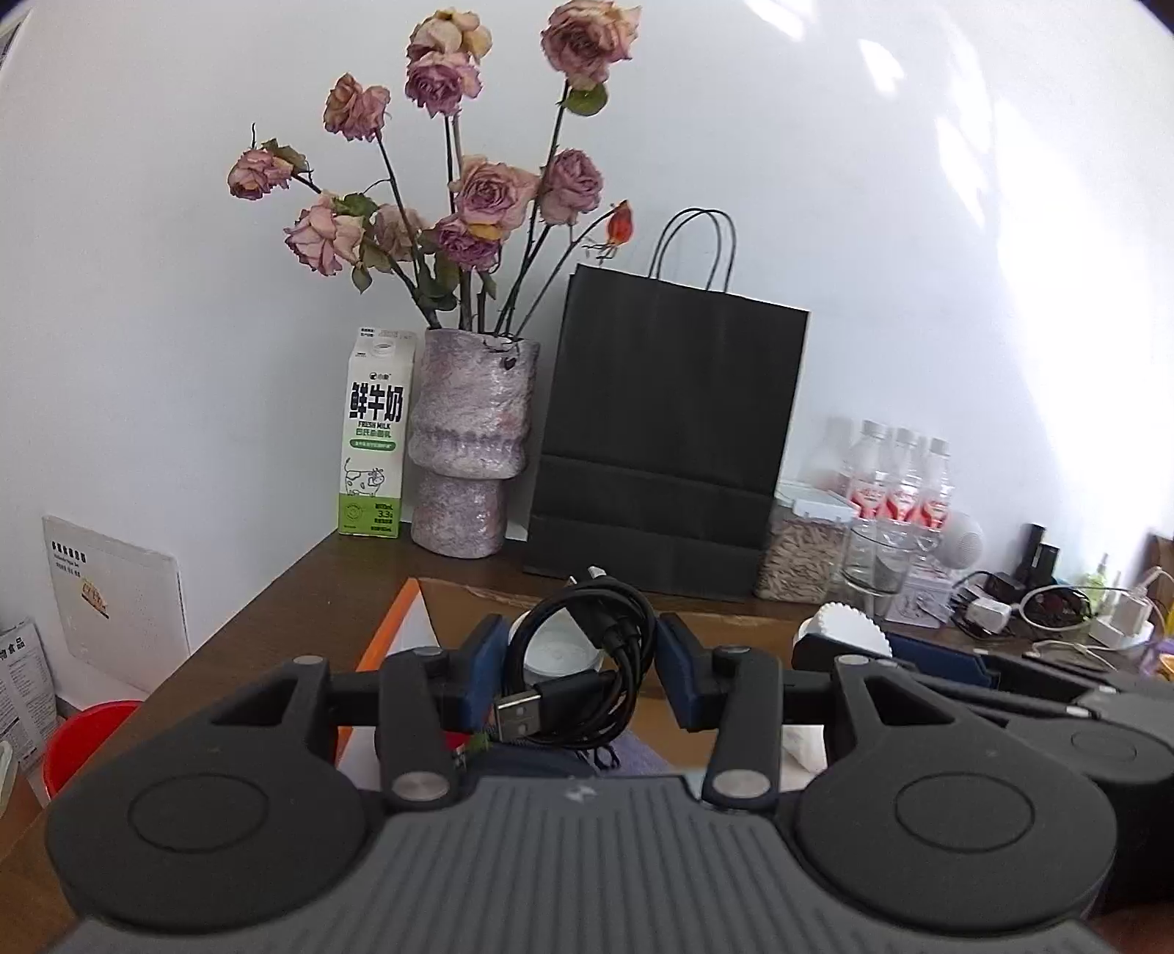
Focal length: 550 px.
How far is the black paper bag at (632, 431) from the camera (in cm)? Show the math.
True size ~ 24.5 cm
Opposite edges: (547, 417), (780, 456)
Size in pixels = sqrt((780 - 547)**2 + (456 - 417)**2) = 236 px
Distance from the camera = focal length * true size / size in pixels = 550 * 24.5 / 236 = 57.1 cm
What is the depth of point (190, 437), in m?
0.654
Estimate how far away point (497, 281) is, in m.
0.556
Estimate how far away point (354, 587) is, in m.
0.474
